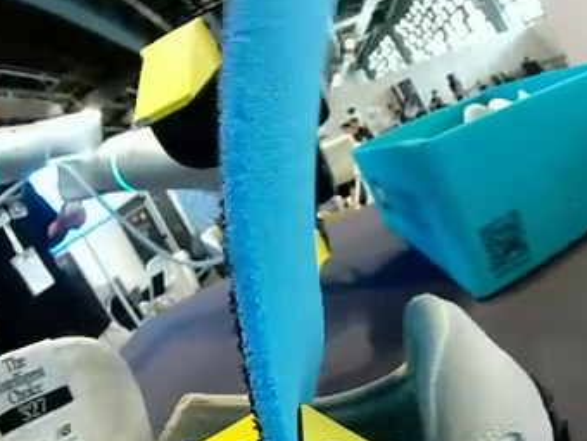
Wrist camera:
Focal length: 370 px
Question: Is the surface at 208,211 nearer to the point the photo was taken from than the surface at 66,388? (yes/no)
Answer: No.

Question: Need to know the nearer one: the surface at 332,256 or the surface at 320,383. Reply in plain English.
Answer: Should be the surface at 320,383.

Question: Estimate the camera's range to the surface at 413,64. Measure in cm. Reply in plain English.
Answer: It's 685.3 centimeters away.

Question: Tell me how far it is between the surface at 487,204 and the surface at 413,64. Measure in cm. Reply in plain English.
Answer: ~773.1 centimeters

